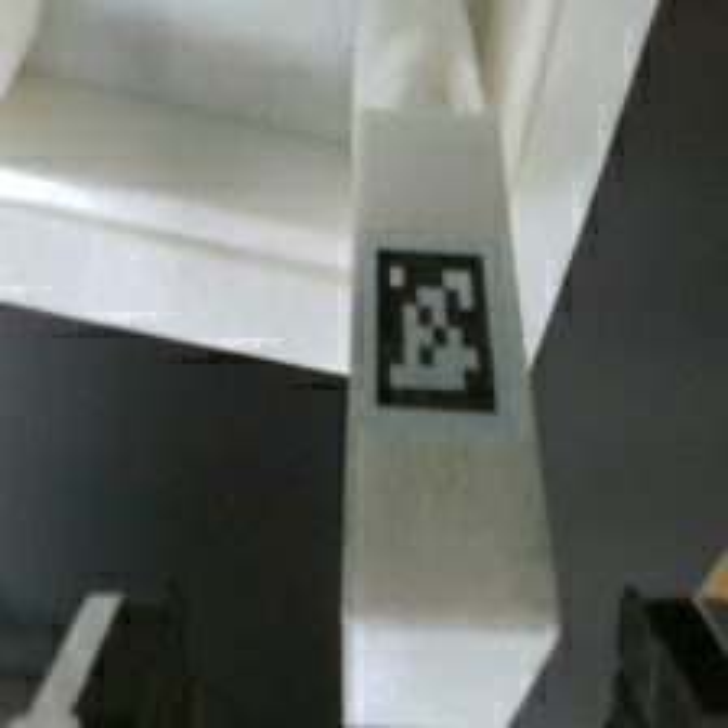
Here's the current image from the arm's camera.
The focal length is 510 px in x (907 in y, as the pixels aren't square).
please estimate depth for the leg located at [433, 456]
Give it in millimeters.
~79 millimeters
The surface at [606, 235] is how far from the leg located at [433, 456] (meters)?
~0.124 meters
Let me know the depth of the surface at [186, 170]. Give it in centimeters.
~13.9 centimeters
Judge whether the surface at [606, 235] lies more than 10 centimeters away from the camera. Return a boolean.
true
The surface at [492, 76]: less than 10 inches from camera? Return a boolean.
true
